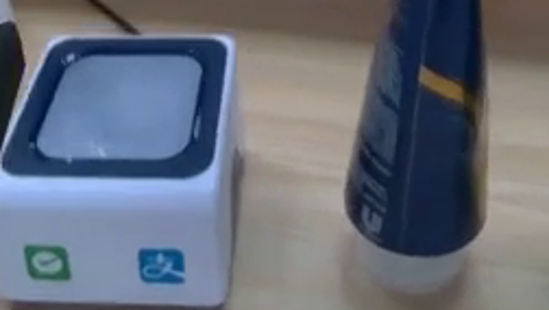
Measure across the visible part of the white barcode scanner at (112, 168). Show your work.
True size ≈ 12.4 cm
Edges: (107, 304), (118, 38)
Size in the image = √((118 − 107)² + (304 − 38)²) = 266 px
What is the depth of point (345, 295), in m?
0.299
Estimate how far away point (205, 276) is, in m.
0.284
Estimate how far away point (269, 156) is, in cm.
37.9
